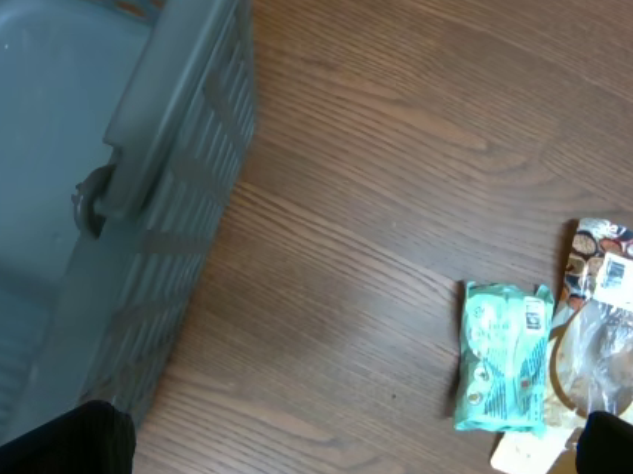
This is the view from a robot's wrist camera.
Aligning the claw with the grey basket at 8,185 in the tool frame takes 269 mm left and 40 mm down.
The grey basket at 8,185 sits 398 mm from the gripper's fingertips.
